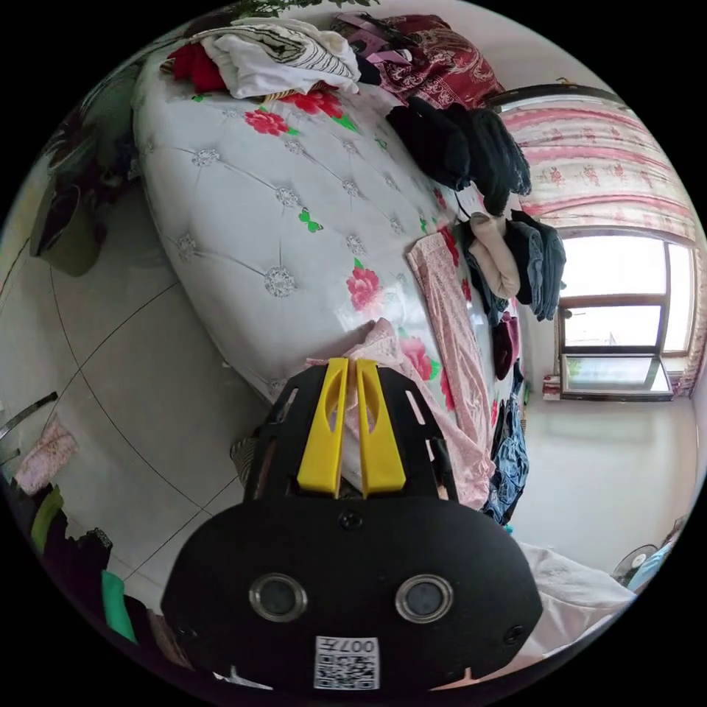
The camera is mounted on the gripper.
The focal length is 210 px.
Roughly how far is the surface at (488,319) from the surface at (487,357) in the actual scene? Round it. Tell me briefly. Somewhere around 16 centimeters.
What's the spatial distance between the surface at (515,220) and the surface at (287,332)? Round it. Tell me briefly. The distance is about 90 centimeters.
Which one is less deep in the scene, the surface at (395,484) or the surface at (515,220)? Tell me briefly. It looks like the surface at (395,484) is nearer.
